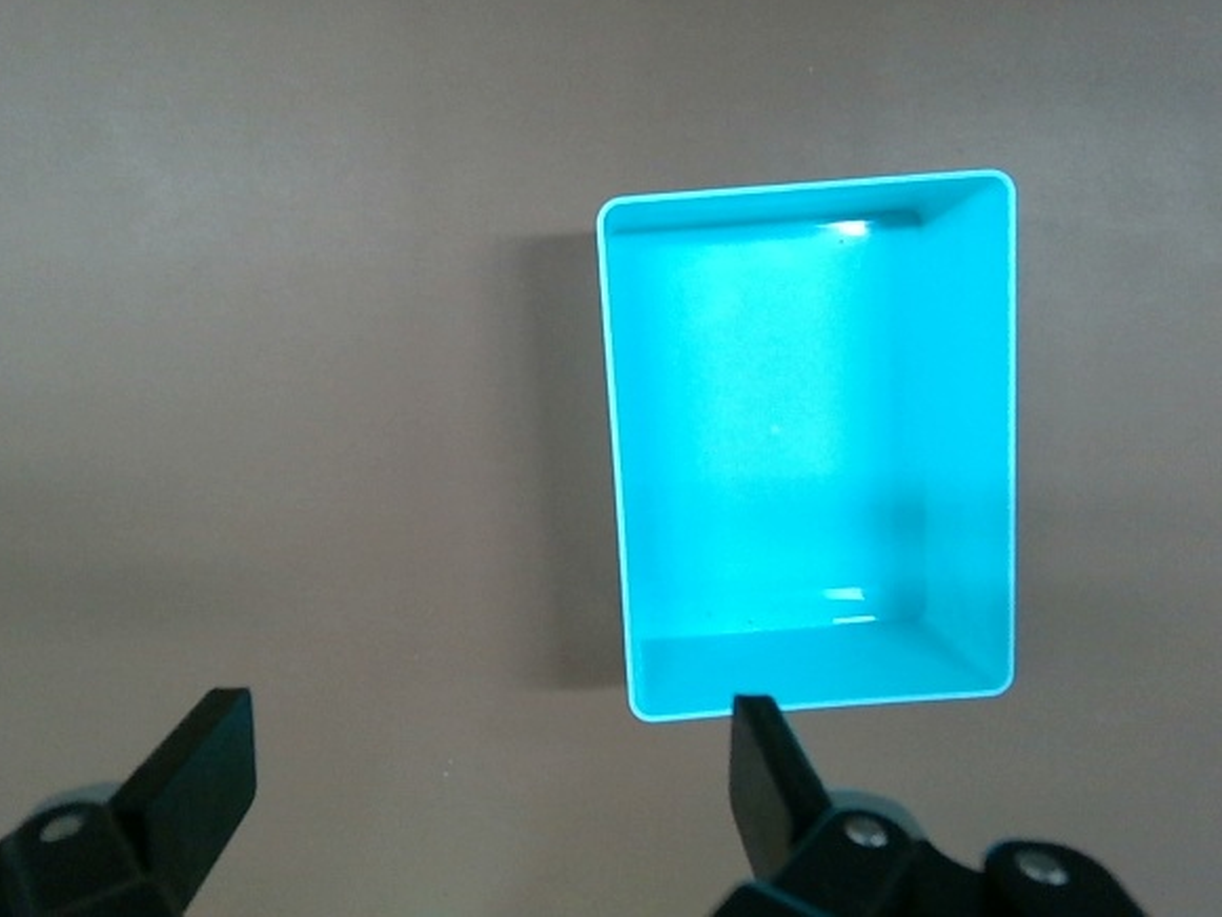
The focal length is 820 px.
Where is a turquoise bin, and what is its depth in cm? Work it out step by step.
Position in the image: (812, 337)
Endpoints: (614, 459), (1015, 432)
Span in the image = √((1015 - 614)² + (459 - 432)²) = 402 px
Actual span ≈ 25.4 cm
Depth = focal length · actual span / span in the image = 820 · 25.4 / 402 = 51.8 cm
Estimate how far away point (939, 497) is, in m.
0.56
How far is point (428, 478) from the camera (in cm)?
59.0
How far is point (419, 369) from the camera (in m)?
0.58
